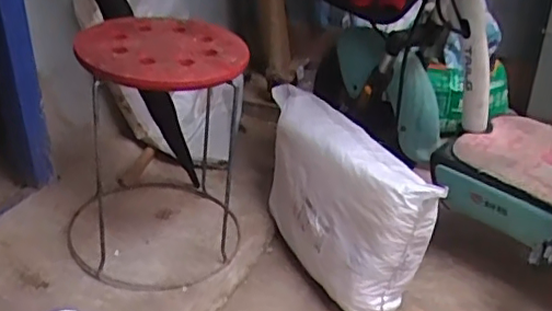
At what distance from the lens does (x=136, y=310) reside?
1.147 metres

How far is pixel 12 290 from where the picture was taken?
1.168 metres

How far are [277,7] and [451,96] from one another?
696 millimetres

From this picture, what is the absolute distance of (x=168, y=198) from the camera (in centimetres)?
149.6

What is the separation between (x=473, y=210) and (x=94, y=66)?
79.0 centimetres

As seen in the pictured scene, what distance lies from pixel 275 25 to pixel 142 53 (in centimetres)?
96.0

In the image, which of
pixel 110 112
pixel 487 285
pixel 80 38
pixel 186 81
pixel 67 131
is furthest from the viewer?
pixel 110 112

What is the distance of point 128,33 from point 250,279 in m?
0.570

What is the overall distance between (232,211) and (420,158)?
0.471 m

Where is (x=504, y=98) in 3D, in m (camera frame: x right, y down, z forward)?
(0.606, -0.153, 1.658)

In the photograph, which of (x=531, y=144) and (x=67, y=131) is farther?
(x=67, y=131)

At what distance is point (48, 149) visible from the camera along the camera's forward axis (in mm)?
1401

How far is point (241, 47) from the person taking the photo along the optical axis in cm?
117.8

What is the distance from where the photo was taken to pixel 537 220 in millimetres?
1159

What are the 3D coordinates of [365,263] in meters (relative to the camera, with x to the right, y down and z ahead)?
(0.161, 0.195, 1.116)

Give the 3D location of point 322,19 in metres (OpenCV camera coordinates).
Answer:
(0.153, -0.451, 2.043)

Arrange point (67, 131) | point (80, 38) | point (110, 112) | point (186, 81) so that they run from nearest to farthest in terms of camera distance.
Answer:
point (186, 81)
point (80, 38)
point (67, 131)
point (110, 112)

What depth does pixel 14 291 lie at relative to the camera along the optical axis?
1167 mm

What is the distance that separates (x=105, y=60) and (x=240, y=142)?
0.732 metres

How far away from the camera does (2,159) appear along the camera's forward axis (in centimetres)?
143.9

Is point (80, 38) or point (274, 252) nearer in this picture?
point (80, 38)

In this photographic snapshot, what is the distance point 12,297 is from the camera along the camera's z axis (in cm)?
115.4

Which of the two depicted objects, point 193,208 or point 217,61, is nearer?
point 217,61
